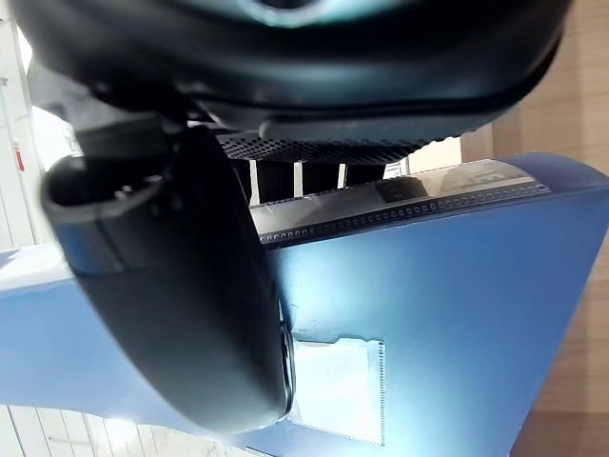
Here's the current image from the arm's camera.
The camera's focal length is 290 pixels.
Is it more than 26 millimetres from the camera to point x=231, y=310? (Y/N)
Y.
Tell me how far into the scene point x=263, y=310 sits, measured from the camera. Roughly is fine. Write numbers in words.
Seventy-four millimetres.
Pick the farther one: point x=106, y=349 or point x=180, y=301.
Point x=106, y=349.
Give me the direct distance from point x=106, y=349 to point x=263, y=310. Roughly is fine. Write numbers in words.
Seventy-five millimetres.
